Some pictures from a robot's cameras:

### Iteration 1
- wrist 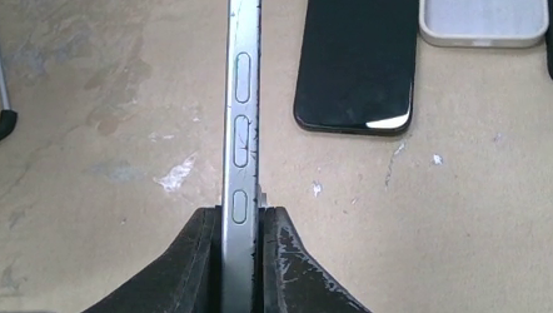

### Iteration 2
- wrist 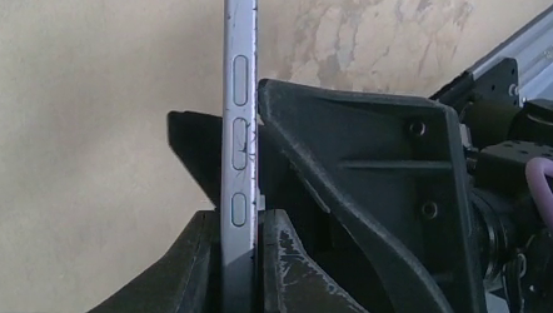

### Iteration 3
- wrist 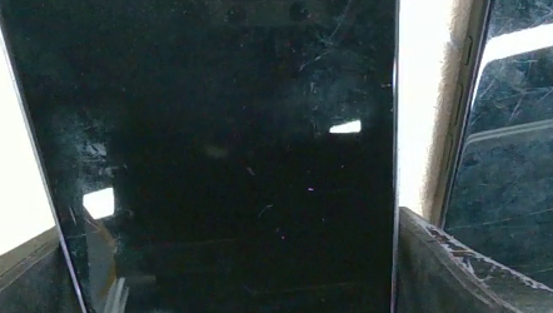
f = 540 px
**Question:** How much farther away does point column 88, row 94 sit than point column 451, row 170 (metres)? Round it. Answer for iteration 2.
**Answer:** Around 0.12 m.

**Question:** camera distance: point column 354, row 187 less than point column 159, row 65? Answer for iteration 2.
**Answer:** Yes.

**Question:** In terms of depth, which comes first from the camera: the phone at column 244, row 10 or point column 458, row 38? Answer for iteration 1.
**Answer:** The phone at column 244, row 10.

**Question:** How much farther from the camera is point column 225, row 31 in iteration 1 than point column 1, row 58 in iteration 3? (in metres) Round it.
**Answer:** 0.24 m.

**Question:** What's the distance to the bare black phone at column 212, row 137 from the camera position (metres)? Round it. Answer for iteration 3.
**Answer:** Around 0.11 m.

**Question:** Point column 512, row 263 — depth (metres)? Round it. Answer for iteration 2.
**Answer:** Around 0.25 m.

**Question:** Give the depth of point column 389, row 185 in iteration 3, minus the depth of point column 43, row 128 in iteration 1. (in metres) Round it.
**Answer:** -0.24 m.

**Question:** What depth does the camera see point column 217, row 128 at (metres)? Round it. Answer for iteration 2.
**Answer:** Around 0.19 m.

